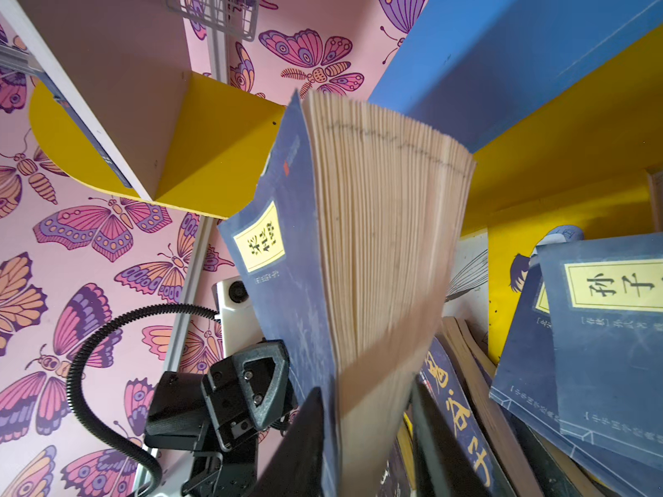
Which way is the navy book at pixel (661, 301) from the fingertips, left or right, and how far? (in centimeters)
17.6 centimeters to the right
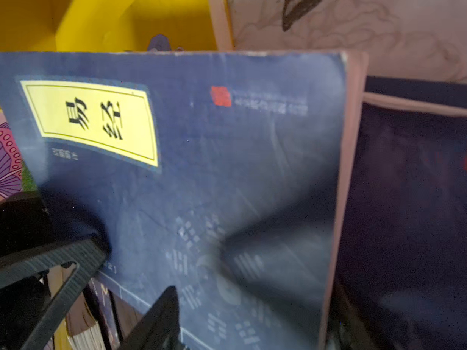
Which way is the navy book at pixel (190, 155) from the fingertips, left or right, and how far? (in centimeters)
2.2 centimeters to the left
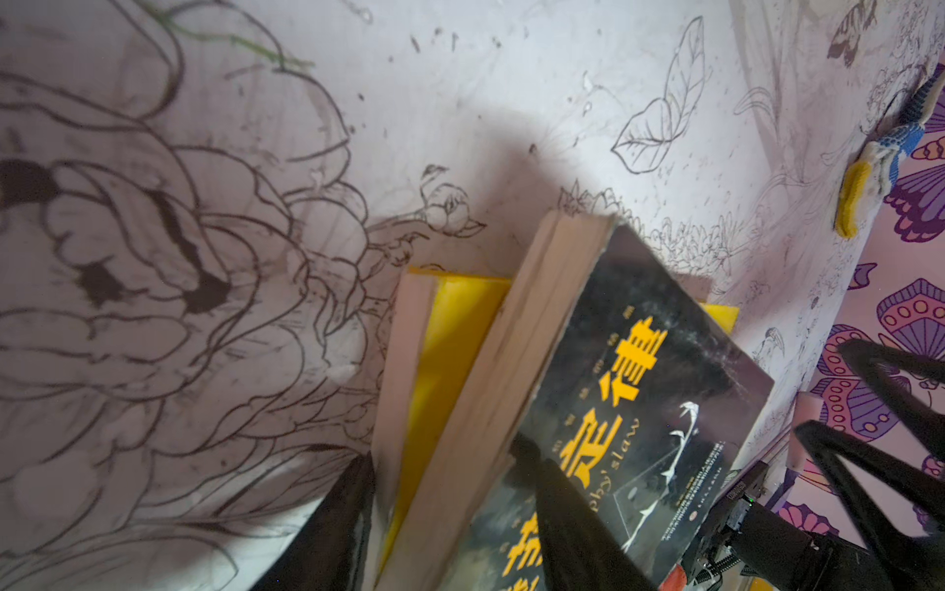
Which way is the cover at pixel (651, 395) from the fingertips, left or right, and how far? (in centimeters)
7.2 centimeters to the right
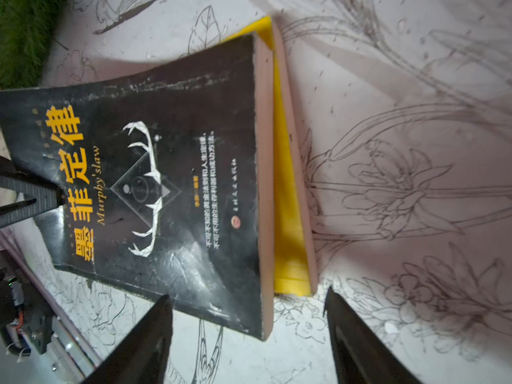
Which way is the yellow book at pixel (297, 272) from the fingertips, left or right, and how far? (in centimeters)
2.8 centimeters to the right
